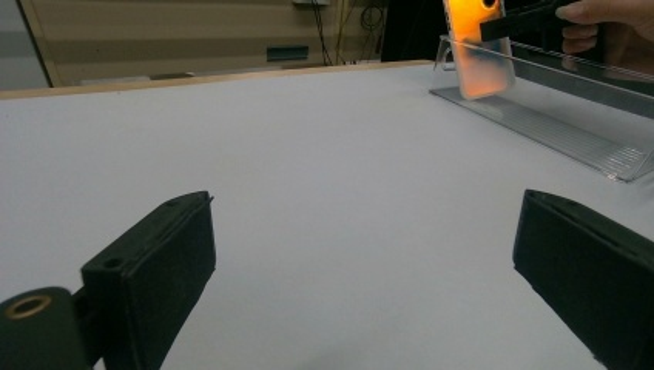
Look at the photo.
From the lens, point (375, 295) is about 0.170 m away.
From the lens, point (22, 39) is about 1.032 m away.
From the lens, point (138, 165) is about 0.248 m away.
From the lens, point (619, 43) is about 0.374 m away.
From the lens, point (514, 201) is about 0.255 m away.
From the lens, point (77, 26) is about 1.099 m away.
